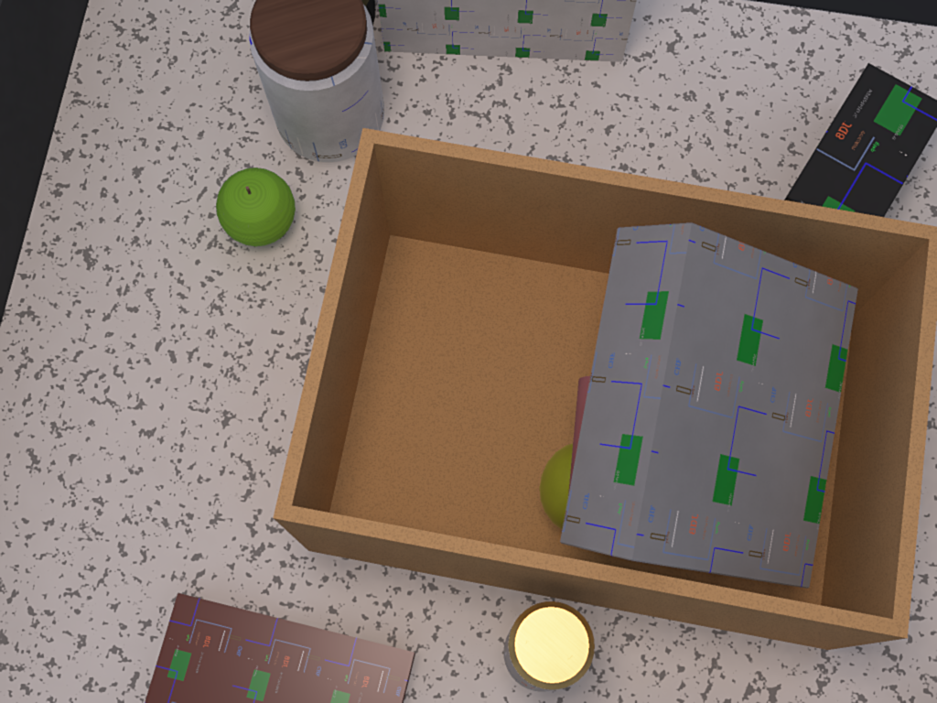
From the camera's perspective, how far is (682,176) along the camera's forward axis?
99.6 centimetres

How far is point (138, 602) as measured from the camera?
908 mm

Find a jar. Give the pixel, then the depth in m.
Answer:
(318, 73), 0.863 m

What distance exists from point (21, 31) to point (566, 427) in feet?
1.628

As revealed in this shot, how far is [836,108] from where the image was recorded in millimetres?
1011

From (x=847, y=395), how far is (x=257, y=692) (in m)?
0.477

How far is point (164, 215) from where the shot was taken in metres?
0.988

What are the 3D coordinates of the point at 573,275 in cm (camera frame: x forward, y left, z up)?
(97.0, -8.1, 5.8)

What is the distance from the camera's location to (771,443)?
0.784 metres

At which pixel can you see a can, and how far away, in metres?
[549,647], 0.768 metres

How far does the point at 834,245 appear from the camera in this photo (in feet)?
2.750

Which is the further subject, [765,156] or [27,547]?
[765,156]

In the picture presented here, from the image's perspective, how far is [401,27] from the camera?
988 millimetres

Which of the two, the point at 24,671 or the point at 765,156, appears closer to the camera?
the point at 24,671

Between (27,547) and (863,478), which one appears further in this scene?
(27,547)

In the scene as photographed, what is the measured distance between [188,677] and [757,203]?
50.2 cm

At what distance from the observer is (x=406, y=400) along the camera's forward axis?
0.944 m

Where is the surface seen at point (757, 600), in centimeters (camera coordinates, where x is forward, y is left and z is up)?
(74.0, -17.0, -14.6)

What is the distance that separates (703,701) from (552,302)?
1.024ft
